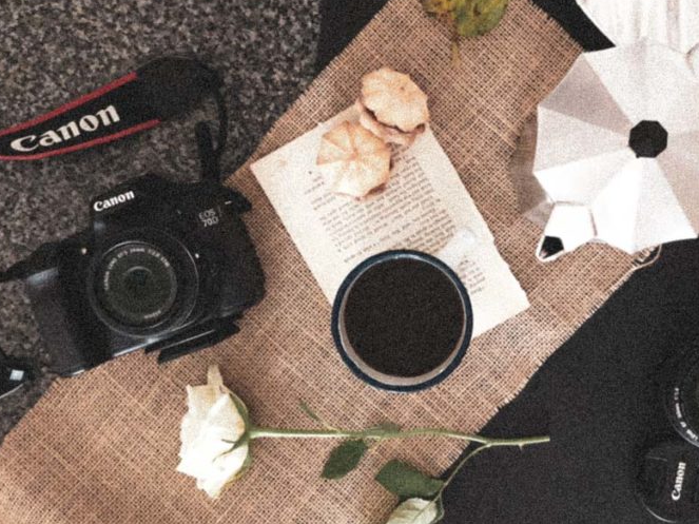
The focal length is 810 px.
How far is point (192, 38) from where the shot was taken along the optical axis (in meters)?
0.62

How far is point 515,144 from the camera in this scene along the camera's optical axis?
22.3 inches

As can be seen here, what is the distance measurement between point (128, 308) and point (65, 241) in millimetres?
68

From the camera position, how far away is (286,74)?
60 cm

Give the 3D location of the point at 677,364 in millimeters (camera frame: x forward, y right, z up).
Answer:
(559, 230, -72)

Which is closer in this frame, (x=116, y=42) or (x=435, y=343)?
(x=435, y=343)

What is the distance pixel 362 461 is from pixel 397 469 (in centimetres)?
3

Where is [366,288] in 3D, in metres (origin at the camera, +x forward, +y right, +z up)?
(0.53, 0.01, -0.02)

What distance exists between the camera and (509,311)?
57cm

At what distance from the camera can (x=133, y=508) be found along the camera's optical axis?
60cm

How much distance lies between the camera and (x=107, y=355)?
0.56m

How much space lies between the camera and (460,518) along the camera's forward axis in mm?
603

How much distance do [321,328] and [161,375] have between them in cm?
12

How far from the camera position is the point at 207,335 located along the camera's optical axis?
1.87 ft

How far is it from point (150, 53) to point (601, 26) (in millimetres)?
332

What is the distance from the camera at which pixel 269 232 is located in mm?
584

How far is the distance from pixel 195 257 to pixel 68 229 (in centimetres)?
16

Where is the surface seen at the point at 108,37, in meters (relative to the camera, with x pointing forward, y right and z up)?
(0.63, -0.18, 0.17)

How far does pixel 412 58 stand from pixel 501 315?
0.63 feet

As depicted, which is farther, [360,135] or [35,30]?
[35,30]
